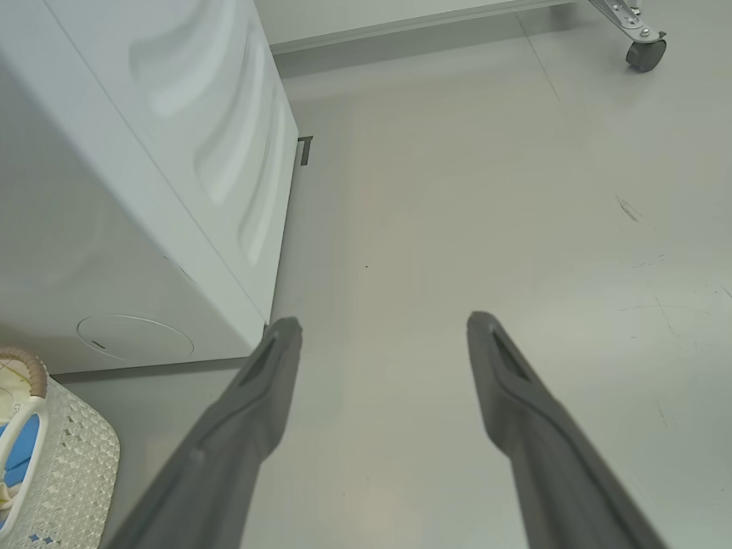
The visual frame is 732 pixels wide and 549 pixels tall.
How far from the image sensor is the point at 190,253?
0.35 metres

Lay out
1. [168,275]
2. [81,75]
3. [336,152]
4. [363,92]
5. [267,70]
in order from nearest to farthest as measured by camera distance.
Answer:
[81,75] < [168,275] < [267,70] < [336,152] < [363,92]

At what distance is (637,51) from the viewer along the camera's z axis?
2.181ft

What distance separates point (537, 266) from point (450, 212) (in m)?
0.14

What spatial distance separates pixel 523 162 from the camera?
60.7 centimetres

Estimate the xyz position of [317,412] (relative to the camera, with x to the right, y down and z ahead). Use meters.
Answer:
(-0.050, 0.143, 0.442)

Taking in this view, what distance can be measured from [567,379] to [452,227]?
0.24 meters

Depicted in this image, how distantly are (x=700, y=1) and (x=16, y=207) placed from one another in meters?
1.15

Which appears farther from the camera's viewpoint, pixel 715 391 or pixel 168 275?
pixel 715 391

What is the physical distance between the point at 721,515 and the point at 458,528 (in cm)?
21.6

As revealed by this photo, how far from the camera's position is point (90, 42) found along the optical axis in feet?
0.83

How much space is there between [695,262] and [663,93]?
343mm

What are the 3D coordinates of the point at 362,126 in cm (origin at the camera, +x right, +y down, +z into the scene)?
(-0.6, -25.6, 73.0)

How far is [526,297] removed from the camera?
47.7 centimetres

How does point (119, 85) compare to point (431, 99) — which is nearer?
point (119, 85)

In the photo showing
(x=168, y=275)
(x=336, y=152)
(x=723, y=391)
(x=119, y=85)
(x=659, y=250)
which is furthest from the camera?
(x=336, y=152)

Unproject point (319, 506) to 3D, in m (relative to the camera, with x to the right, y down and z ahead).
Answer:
(-0.043, 0.212, 0.389)

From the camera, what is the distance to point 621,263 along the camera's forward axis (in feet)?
1.58

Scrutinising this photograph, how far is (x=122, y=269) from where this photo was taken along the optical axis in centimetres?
33.2

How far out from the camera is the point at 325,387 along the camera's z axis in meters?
0.46

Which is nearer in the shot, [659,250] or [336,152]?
[659,250]

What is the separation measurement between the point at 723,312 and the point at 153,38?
0.58 m

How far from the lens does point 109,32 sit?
0.27 metres
